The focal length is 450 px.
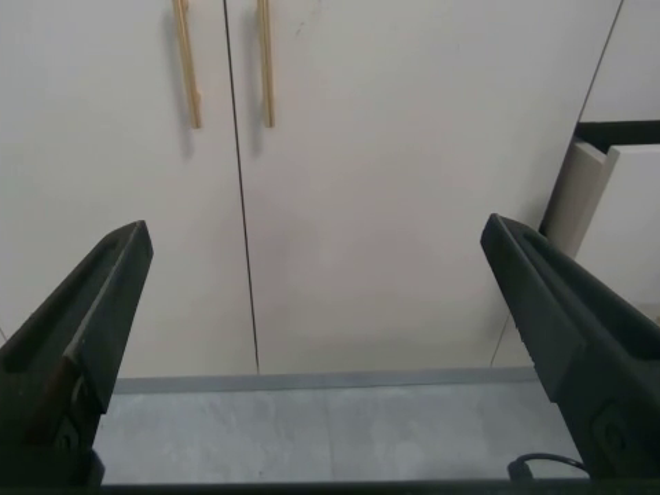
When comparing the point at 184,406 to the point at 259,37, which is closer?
the point at 259,37

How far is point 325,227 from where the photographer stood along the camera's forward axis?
0.586 metres

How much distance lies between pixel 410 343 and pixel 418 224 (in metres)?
0.227

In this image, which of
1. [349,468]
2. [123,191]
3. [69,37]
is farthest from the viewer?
[349,468]

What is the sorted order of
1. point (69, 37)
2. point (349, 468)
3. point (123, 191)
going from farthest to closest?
point (349, 468), point (123, 191), point (69, 37)

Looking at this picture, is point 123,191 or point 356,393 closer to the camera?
point 123,191

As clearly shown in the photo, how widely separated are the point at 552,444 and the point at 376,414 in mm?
301

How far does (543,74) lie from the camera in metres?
0.505

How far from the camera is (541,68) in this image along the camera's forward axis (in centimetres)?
50.0

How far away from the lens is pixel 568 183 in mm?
588

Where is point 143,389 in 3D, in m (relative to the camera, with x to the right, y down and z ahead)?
(-0.348, 0.265, 0.793)

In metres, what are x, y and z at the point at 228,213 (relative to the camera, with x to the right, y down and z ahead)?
(-0.130, -0.044, 0.558)

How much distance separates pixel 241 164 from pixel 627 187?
17.61 inches

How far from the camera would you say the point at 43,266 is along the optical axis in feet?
1.881

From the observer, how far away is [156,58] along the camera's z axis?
444 mm

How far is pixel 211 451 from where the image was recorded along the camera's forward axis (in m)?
0.734

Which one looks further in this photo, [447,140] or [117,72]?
[447,140]

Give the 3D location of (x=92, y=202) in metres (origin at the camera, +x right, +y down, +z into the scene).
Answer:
(-0.297, -0.056, 0.528)

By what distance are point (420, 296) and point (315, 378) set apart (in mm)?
269

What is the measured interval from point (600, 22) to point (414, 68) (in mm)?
191

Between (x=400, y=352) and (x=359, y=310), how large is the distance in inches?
4.93

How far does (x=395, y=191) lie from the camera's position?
567 millimetres

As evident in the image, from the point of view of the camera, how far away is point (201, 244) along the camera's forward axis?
57.9 cm
